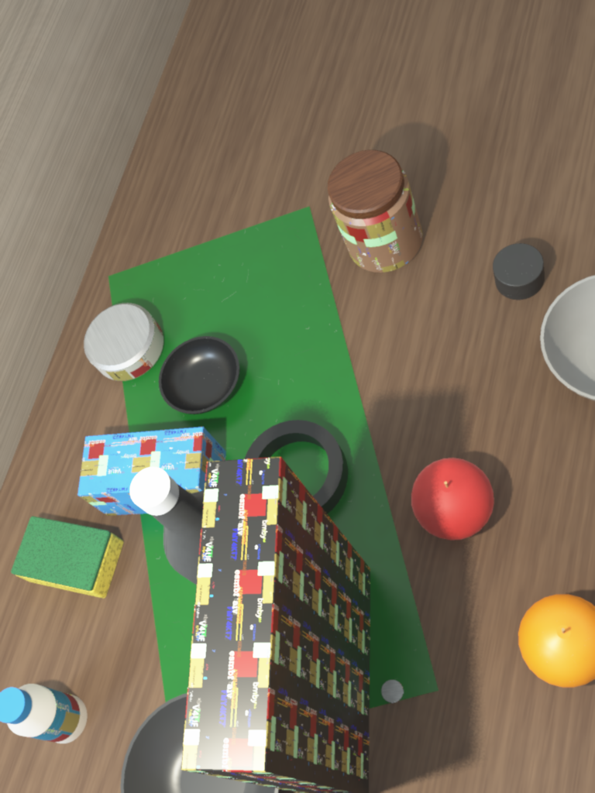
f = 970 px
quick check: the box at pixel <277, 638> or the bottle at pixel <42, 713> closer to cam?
the box

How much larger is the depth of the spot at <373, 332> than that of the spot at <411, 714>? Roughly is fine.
171 mm

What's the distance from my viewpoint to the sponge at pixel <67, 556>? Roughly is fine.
973 mm

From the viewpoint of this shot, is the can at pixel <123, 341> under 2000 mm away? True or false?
true

